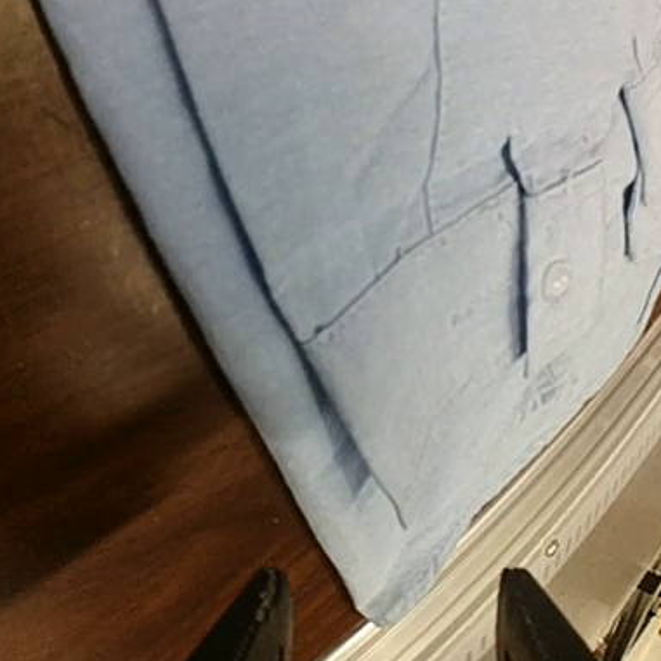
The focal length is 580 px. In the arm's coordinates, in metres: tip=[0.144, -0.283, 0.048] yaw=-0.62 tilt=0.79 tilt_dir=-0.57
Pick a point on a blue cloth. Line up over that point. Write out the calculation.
Blue cloth: pixel (401, 98)
Where the gripper would land: (254, 482)
Error right in the image ≈ 0.030 m
Error up in the image ≈ 0.078 m
Image right, in the arm's axes = (cos(yaw), sin(yaw)) = (cos(-0.62), sin(-0.62)) = (0.814, -0.581)
Image up, in the arm's axes = (-sin(yaw), cos(yaw)) = (0.581, 0.814)
Move = error right × image right + error up × image up = 0.030 × (0.814, -0.581) + 0.078 × (0.581, 0.814) = (0.070, 0.046) m
New position = tip + move = (0.144, -0.283) + (0.070, 0.046) = (0.214, -0.237) m
Distance to move = √(0.070² + 0.046²) = 0.084 m
Lined up to begin with (within 0.02 m)? 0.084 ≥ 0.02, so no
